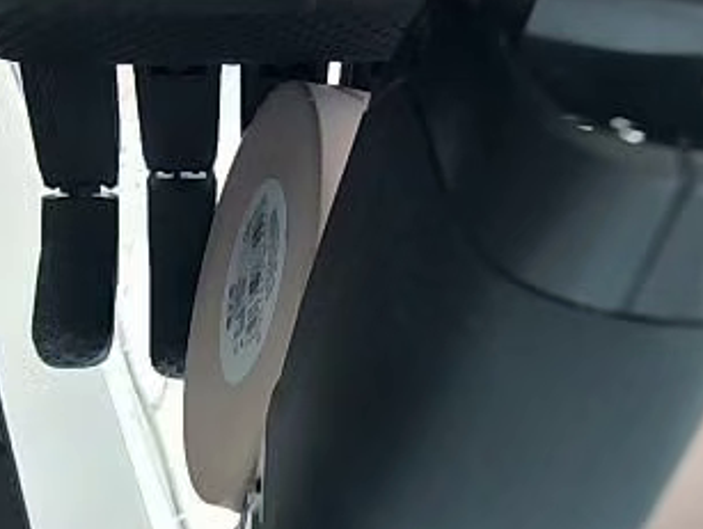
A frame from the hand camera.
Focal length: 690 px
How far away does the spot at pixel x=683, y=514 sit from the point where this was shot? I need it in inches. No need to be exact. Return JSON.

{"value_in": 5}

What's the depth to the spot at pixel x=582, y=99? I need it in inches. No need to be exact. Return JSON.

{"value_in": 2}

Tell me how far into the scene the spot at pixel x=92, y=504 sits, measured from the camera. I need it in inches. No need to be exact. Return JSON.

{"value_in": 10}

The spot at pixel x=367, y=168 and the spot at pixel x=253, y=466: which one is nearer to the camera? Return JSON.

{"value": "spot at pixel x=367, y=168"}

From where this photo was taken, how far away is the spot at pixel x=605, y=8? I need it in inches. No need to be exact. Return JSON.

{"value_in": 2}

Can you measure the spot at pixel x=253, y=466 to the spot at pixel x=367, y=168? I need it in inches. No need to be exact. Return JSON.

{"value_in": 2}

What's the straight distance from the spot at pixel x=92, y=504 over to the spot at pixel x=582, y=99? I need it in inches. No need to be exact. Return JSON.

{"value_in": 10}

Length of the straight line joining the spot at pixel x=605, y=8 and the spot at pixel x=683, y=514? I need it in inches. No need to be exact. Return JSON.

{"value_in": 4}

